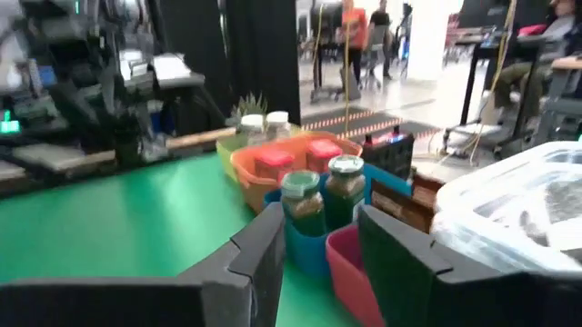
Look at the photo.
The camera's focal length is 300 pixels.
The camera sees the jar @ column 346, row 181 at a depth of 370 mm.
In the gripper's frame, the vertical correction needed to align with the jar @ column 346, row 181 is 94 mm down.
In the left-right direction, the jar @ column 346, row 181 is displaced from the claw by 53 mm to the right.
